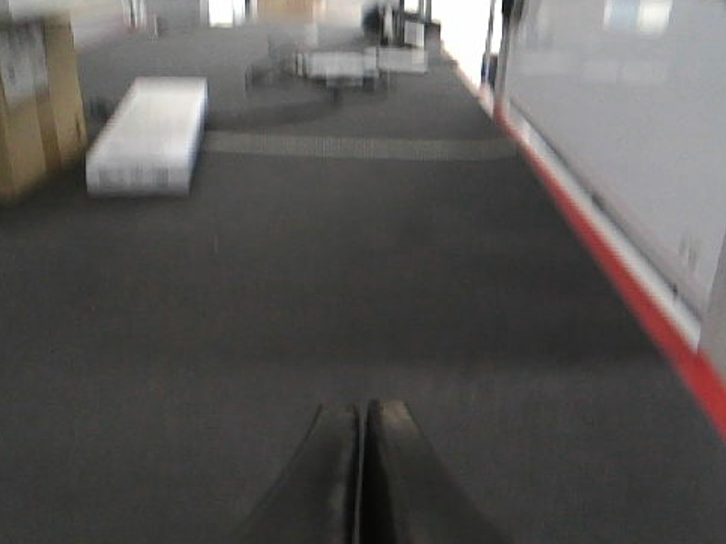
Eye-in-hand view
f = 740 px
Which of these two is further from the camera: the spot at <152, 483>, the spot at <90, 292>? spot at <90, 292>
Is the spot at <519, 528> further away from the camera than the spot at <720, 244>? Nope.
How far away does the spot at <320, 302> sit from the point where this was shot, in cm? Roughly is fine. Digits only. 76
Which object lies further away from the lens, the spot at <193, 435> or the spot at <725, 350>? spot at <725, 350>
